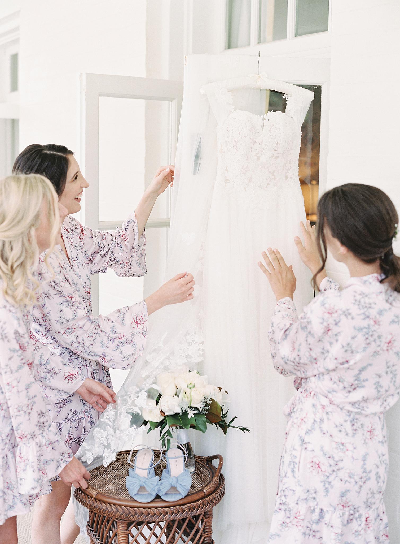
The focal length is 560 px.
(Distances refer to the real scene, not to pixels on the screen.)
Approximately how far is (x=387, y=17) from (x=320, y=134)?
489 mm

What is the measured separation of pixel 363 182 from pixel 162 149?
4.02ft

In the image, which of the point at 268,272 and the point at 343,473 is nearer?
the point at 343,473

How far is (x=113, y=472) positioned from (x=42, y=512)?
1.04 feet

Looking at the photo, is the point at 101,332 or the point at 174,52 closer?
the point at 101,332

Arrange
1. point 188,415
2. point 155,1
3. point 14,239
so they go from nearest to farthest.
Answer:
point 14,239 < point 188,415 < point 155,1

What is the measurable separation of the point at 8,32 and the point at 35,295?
3587mm

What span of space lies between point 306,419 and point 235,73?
3.79 ft

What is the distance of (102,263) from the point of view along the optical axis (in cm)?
218

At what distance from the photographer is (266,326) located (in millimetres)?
1948

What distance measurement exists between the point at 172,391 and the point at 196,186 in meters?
0.69

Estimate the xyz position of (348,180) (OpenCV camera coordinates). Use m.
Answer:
(0.50, -0.31, 1.85)

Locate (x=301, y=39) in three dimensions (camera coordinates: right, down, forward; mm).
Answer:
(411, -943, 2262)

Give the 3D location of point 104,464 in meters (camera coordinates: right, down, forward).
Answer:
(-0.30, 0.62, 1.78)

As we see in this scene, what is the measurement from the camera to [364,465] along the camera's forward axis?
1438 millimetres

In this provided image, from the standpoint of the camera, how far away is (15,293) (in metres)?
1.42

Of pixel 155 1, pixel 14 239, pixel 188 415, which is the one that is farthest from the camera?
pixel 155 1

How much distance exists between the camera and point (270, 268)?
1.83m

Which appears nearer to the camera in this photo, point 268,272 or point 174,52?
point 268,272

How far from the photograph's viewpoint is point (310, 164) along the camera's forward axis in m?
2.13

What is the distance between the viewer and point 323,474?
4.73 ft

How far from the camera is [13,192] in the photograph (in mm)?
1420

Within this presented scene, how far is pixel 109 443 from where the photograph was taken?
71.8 inches
